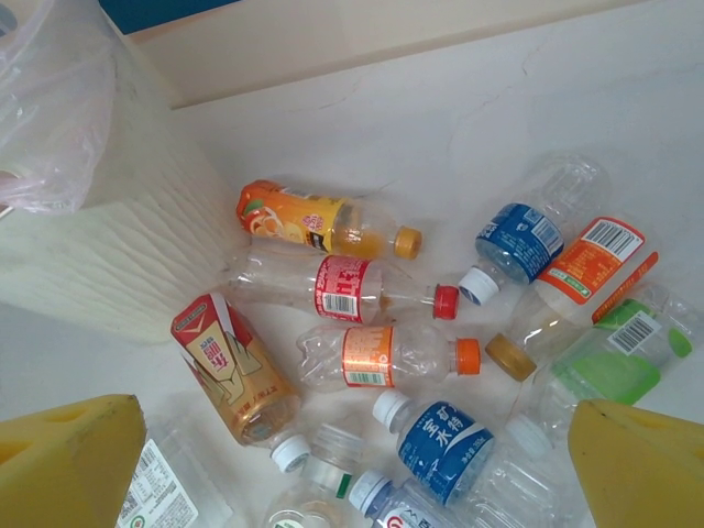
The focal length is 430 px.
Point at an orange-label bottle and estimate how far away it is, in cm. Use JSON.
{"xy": [272, 209], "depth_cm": 45.9}
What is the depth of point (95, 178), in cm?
29.0
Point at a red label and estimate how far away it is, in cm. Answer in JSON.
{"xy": [341, 274], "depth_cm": 39.8}
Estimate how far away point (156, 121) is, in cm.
35.0
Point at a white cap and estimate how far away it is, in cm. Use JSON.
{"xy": [477, 286], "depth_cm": 37.4}
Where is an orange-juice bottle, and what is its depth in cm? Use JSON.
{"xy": [341, 226], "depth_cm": 43.2}
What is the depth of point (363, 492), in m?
0.33
